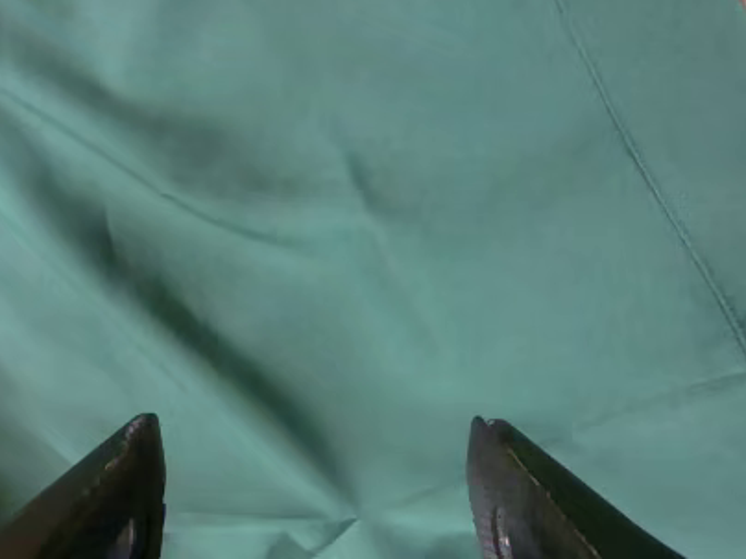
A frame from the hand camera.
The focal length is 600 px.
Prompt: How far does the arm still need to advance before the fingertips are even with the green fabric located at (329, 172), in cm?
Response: 14.2

